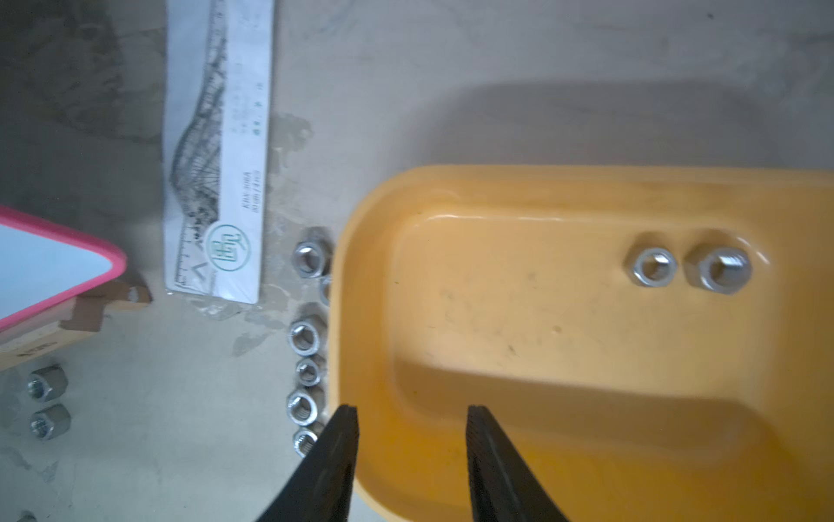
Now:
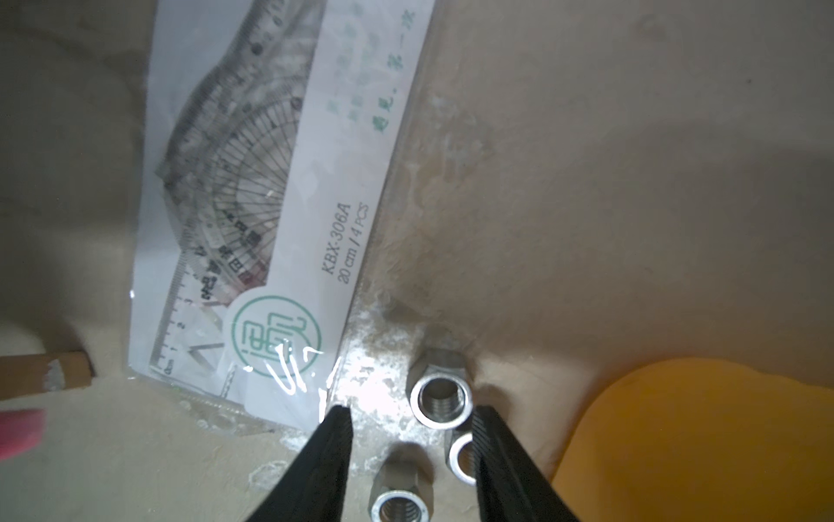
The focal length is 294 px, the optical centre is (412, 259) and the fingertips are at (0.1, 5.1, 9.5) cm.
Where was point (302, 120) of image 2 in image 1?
[223, 139]
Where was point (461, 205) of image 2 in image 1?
[305, 161]
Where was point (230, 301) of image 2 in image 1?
[205, 233]
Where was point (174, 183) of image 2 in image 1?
[176, 182]
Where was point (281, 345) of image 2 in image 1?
[231, 251]
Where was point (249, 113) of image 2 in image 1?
[203, 143]
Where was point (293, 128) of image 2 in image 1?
[220, 144]
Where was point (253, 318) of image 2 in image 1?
[216, 239]
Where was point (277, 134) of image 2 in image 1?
[215, 149]
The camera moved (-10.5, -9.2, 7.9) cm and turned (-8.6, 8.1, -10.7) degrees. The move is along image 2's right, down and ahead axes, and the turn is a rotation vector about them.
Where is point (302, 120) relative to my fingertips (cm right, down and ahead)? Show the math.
In image 1: (223, 139)
Lens distortion: small
With the camera's turn undone = (223, 139) rotated by (8.6, -8.1, 10.7) degrees = (173, 20)
Shift in x = 173 - 302 = -129 px
Pixels from centre = 173 - 412 = -239 px
Depth = (focal length × move right - pixels from centre × move ahead) / shift = (294 × (-10.5) - (-239) × 7.9) / (-129) = (-3087 - (-1888.1)) / (-129) = -1198.9 / (-129) = 9.3 cm
Right of the camera ≈ -3.5 cm
Down from the camera ≈ -4.1 cm
From the fingertips = (right, down, depth) - fingertips = (-3.5, -4.1, 9.3) - (0.1, 5.1, 9.5) = (-3.6, -9.2, -0.2) cm
Between the fingers? no
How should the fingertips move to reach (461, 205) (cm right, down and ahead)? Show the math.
In image 1: (305, 161)
Lens distortion: small
With the camera's turn undone = (305, 161) rotated by (8.6, -8.1, 10.7) degrees = (273, 75)
Shift in x = 273 - 461 = -188 px
Pixels from centre = 273 - 412 = -139 px
Depth = (focal length × move right - pixels from centre × move ahead) / shift = (294 × (-10.5) - (-139) × 7.9) / (-188) = (-3087 - (-1098.1)) / (-188) = -1988.9 / (-188) = 10.6 cm
Right of the camera ≈ 1.8 cm
Down from the camera ≈ -1.8 cm
From the fingertips = (right, down, depth) - fingertips = (1.8, -1.8, 10.6) - (0.1, 5.1, 9.5) = (1.7, -6.9, 1.1) cm
Between the fingers? no
